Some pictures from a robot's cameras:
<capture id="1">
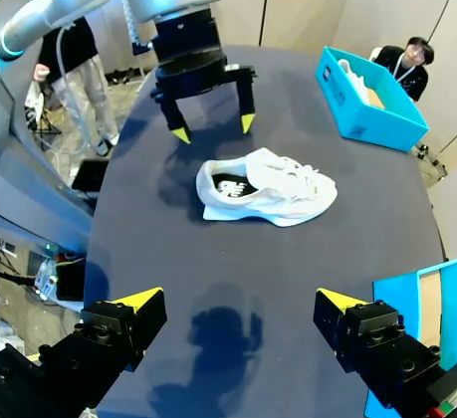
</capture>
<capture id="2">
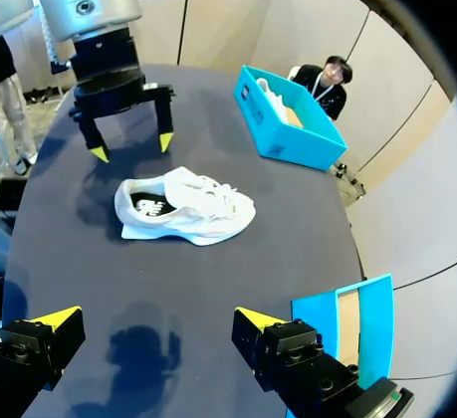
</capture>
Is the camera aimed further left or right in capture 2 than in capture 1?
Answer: Right.
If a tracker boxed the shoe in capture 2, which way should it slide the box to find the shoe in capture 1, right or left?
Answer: Right.
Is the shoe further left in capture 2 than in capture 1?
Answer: Yes.
